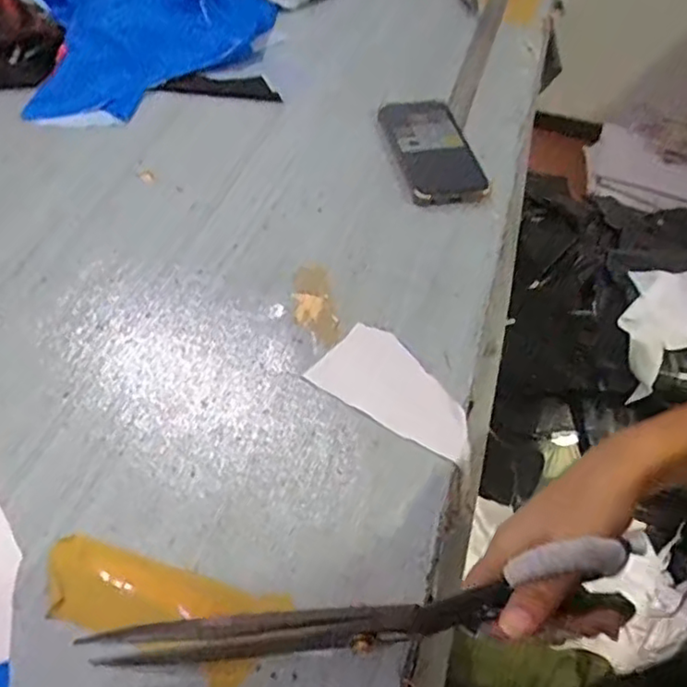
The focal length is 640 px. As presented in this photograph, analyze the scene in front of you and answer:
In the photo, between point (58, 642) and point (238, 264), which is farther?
point (238, 264)

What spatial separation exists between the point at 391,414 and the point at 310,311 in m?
0.12

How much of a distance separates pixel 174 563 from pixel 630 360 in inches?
30.11

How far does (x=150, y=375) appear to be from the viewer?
0.48m

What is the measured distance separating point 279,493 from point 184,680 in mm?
123

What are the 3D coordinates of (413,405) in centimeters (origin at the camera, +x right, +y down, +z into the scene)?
(5.2, 4.6, 47.8)

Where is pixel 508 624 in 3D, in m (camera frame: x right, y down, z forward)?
(0.076, 0.130, 0.297)

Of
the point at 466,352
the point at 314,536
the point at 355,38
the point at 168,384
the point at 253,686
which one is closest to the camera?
the point at 253,686

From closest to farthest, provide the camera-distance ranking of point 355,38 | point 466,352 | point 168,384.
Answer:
point 168,384
point 466,352
point 355,38

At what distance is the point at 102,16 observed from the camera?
0.77 metres

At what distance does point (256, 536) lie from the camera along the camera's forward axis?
1.341 ft

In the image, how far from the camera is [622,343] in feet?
3.06

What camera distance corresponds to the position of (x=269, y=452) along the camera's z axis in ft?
1.47

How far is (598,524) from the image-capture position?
34.0 cm

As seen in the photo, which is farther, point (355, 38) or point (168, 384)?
point (355, 38)

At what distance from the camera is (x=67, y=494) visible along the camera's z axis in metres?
0.42

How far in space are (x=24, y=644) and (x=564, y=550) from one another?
292 millimetres

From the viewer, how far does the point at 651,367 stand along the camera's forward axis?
0.93 m

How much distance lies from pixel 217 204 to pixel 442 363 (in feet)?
0.89

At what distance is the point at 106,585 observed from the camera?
0.38 meters

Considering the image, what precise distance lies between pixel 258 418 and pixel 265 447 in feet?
0.08

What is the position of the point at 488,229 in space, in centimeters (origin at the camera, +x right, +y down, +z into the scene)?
(14.2, -11.1, 62.5)

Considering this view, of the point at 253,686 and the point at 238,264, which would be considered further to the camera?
the point at 238,264
